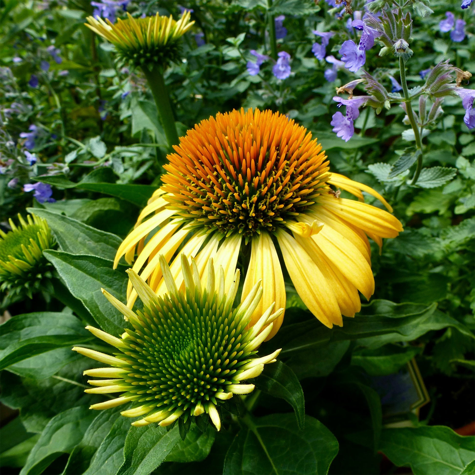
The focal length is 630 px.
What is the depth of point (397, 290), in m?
0.211
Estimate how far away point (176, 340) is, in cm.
13.9
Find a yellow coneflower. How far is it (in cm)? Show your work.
Pixel: (262, 211)
Endpoints: (164, 185), (380, 244)
Apparent size = sqrt((380 - 164)**2 + (244 - 185)**2) = 224 px
True size ~ 5.6 cm
Distance = focal length * true size / apparent size = 630 * 5.6 / 224 = 15.8 cm
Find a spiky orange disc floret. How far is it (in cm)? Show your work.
Pixel: (244, 171)
Endpoints: (165, 183), (327, 161)
Apparent size = sqrt((327 - 165)**2 + (183 - 161)**2) = 163 px
True size ~ 4.1 cm
Distance = focal length * true size / apparent size = 630 * 4.1 / 163 = 15.8 cm
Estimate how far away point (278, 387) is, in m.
0.143
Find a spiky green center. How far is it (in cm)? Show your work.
Pixel: (184, 352)
Endpoints: (123, 395), (237, 316)
Apparent size = sqrt((237 - 123)**2 + (395 - 316)**2) = 139 px
True size ~ 3.0 cm
Distance = focal length * true size / apparent size = 630 * 3.0 / 139 = 13.6 cm
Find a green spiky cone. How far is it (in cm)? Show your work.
Pixel: (182, 349)
Endpoints: (91, 406), (273, 304)
Apparent size = sqrt((273 - 91)**2 + (406 - 304)**2) = 209 px
True size ~ 4.6 cm
Distance = focal length * true size / apparent size = 630 * 4.6 / 209 = 13.9 cm
